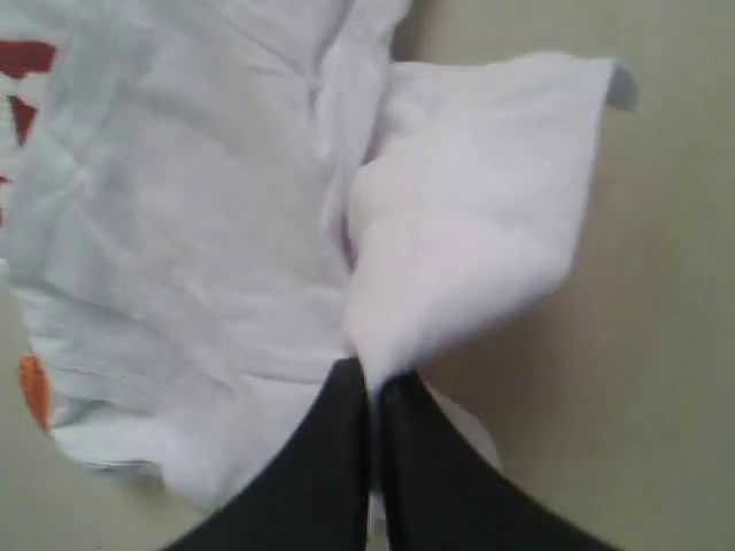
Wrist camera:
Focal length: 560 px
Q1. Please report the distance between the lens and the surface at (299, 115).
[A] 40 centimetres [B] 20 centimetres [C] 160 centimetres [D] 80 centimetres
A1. [B] 20 centimetres

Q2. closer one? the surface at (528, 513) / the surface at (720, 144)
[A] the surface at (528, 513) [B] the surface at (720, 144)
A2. [A] the surface at (528, 513)

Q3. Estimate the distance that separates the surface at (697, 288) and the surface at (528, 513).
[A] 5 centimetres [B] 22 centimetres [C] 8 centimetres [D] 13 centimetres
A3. [D] 13 centimetres

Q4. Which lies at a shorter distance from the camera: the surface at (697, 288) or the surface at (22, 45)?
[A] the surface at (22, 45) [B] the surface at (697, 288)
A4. [B] the surface at (697, 288)

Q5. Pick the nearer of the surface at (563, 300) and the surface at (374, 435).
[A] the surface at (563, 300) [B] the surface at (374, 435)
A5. [B] the surface at (374, 435)

